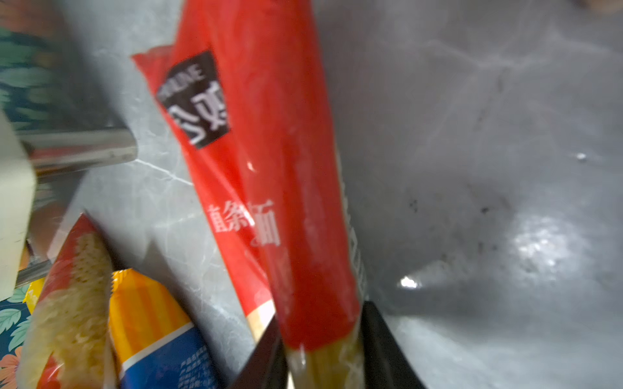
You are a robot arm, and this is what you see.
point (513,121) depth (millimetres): 61
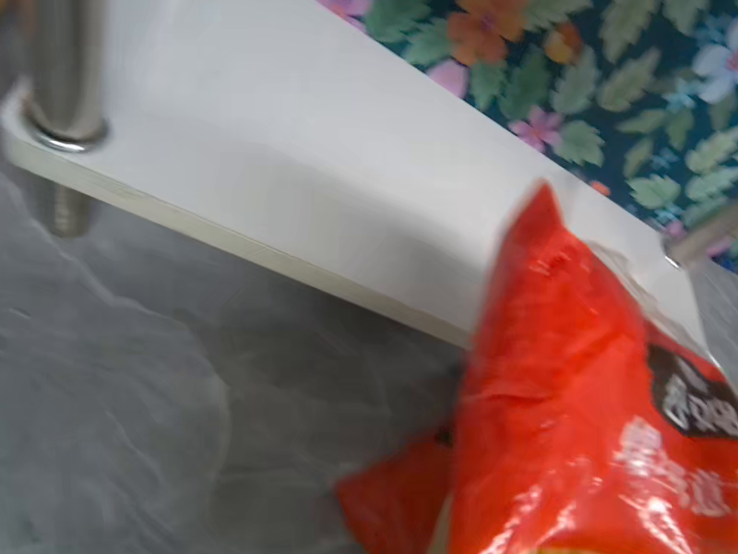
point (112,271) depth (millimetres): 276
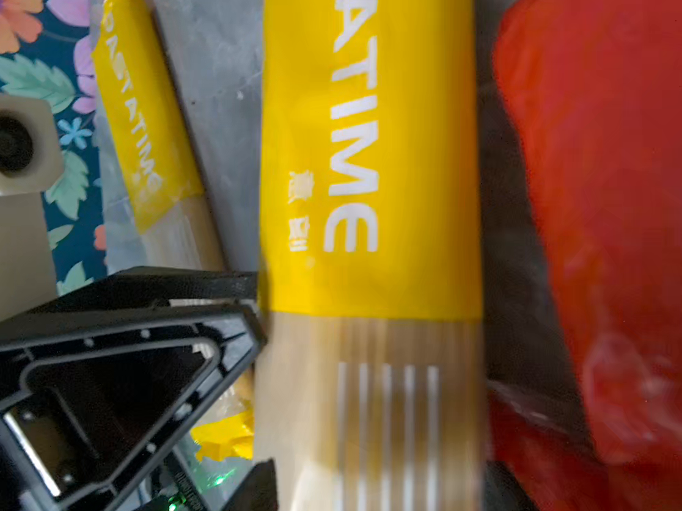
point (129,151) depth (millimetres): 306
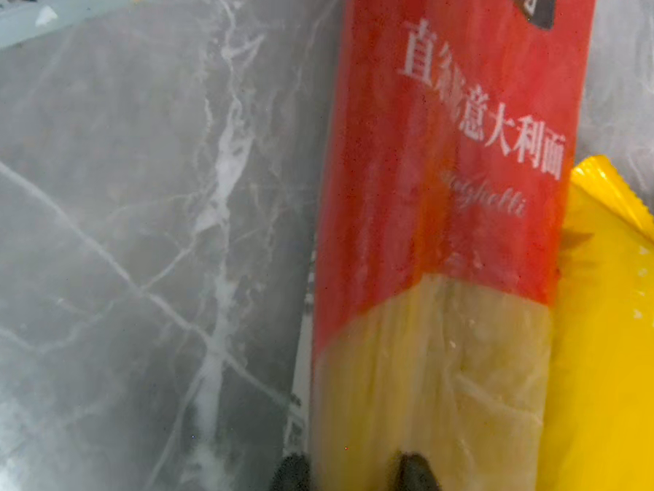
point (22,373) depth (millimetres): 110
